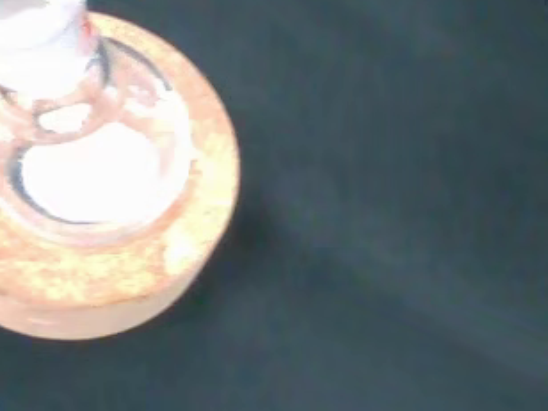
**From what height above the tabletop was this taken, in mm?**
Approximately 270 mm.

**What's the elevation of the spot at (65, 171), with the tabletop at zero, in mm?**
Approximately 40 mm.

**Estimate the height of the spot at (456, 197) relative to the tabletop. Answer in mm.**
Approximately 0 mm.

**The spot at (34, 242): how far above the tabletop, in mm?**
Approximately 31 mm.

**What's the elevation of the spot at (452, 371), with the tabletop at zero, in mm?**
Approximately 0 mm.

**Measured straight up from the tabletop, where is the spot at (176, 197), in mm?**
Approximately 33 mm.

